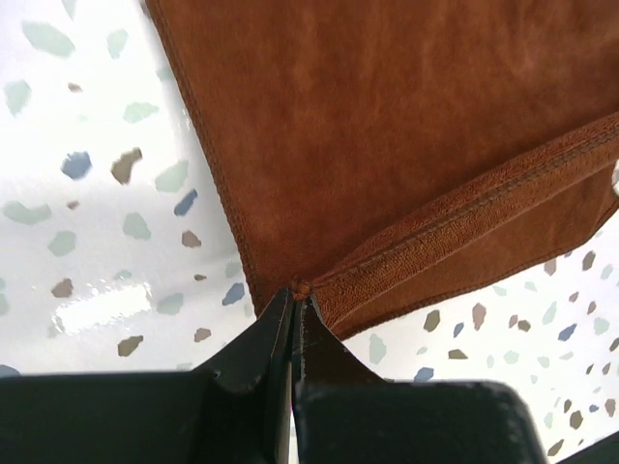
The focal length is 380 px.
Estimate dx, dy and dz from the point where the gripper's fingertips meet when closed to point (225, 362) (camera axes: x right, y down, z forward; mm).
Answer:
(-11, 2, -69)

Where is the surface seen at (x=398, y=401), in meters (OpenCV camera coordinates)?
(0.007, 0.014, 0.032)

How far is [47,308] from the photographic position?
0.621ft

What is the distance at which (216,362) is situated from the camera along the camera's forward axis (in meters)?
0.08

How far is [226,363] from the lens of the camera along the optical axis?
0.257ft

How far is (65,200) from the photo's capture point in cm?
18.3

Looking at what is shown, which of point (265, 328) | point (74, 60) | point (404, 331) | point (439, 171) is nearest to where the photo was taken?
point (265, 328)

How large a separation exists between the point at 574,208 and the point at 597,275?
2.99 inches

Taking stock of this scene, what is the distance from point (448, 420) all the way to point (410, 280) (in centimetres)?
21.4

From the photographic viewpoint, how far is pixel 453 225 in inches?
6.80

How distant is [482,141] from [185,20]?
0.602ft

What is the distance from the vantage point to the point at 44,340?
19.1cm

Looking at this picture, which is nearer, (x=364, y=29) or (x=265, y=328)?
(x=265, y=328)

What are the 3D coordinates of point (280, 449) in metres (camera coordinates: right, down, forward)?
(-0.007, 0.040, 0.070)

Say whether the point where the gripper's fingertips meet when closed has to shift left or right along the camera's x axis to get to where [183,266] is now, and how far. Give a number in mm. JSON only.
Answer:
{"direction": "left", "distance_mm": 64}

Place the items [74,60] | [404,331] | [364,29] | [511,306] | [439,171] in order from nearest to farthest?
[74,60], [364,29], [439,171], [404,331], [511,306]

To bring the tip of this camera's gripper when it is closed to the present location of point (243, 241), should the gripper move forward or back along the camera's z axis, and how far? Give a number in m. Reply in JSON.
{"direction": "forward", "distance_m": 0.058}

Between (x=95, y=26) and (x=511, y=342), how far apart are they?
0.33 m

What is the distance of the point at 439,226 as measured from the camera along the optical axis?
0.561ft

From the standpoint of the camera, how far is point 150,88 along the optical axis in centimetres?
18.5

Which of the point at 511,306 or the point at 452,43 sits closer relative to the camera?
the point at 452,43

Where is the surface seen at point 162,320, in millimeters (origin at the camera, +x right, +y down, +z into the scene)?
(-85, 47, 207)

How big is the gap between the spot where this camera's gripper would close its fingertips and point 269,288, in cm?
6.0

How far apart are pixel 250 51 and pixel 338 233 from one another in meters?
0.11

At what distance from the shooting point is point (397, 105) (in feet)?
0.72

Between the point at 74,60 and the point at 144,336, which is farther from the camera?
the point at 144,336

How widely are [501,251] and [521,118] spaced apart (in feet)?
0.29
